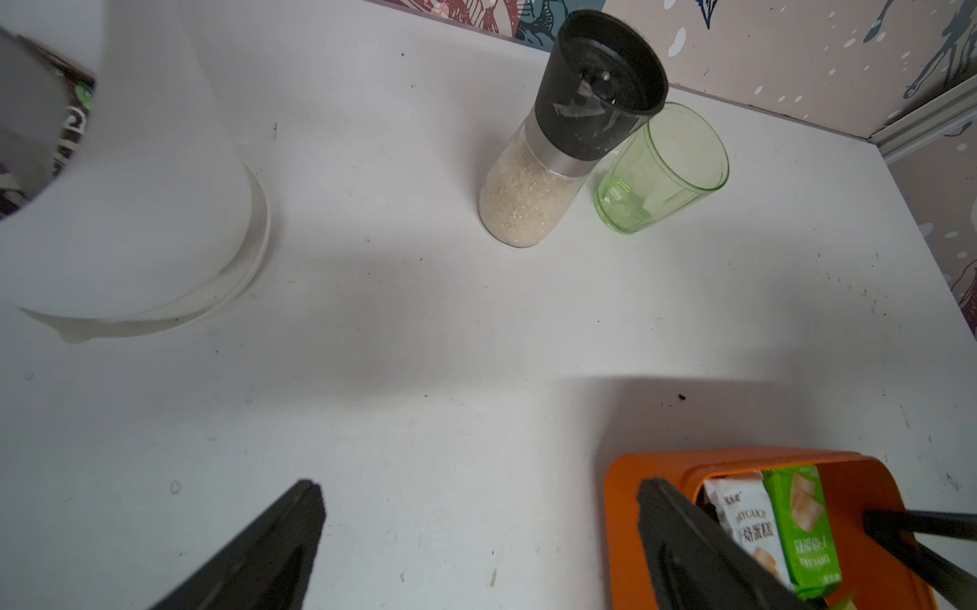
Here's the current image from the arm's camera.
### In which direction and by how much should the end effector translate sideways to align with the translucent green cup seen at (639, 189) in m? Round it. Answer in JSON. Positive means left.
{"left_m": -0.12}

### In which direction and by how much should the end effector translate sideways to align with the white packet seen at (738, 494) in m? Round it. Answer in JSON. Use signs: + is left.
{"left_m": -0.14}

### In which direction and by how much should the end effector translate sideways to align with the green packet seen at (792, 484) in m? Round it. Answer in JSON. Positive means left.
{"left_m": -0.19}

